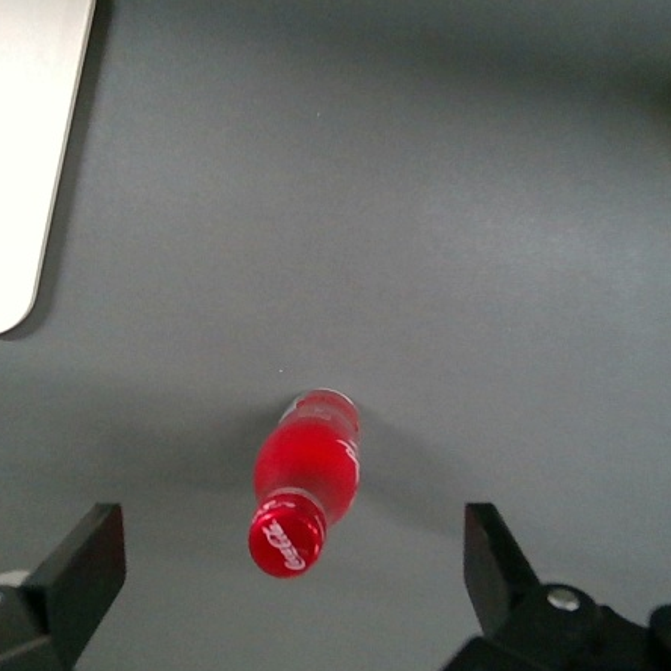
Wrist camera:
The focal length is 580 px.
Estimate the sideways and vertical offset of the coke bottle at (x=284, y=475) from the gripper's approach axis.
left: 8mm / down: 28mm
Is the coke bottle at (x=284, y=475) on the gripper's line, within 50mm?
yes
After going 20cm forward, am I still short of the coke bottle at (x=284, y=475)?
no
